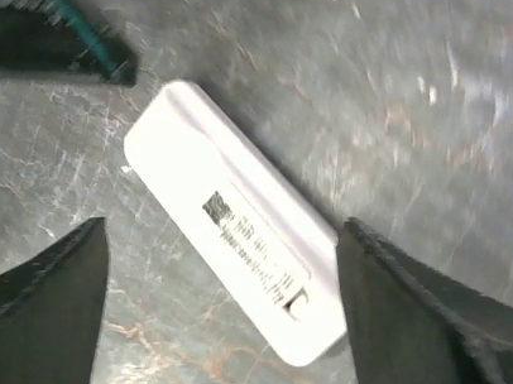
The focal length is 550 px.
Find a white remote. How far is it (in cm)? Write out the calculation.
Position in the image: (263, 239)
Edges: (154, 100), (340, 336)
Size in pixels = √((340 - 154)² + (336 - 100)²) = 300 px
Real size ≈ 12.8 cm
Distance from the camera = focal length · real size / size in pixels = 550 · 12.8 / 300 = 23.5 cm
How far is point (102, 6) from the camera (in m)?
0.293
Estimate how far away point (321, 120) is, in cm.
22.9
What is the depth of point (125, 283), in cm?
27.8
